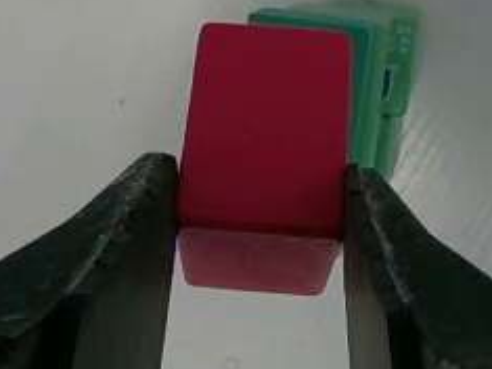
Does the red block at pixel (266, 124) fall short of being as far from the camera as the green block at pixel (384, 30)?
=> Yes.
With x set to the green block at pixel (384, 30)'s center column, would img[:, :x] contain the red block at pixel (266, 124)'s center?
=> Yes.
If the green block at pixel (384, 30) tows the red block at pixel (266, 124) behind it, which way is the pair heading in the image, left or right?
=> Right.
